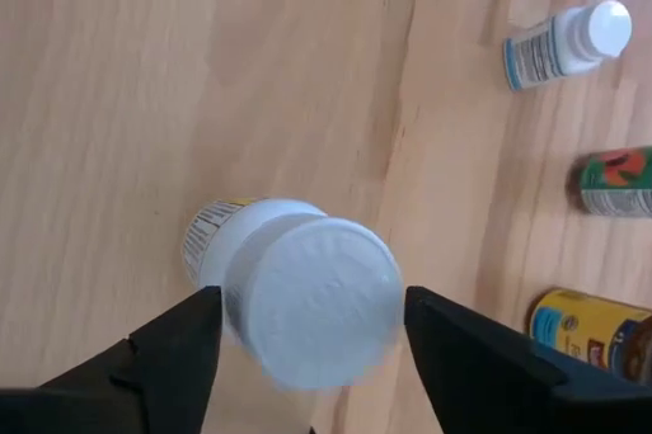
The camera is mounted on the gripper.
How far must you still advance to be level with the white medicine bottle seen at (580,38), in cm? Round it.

24

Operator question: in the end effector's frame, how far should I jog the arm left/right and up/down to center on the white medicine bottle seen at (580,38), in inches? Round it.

right by 8; up by 3

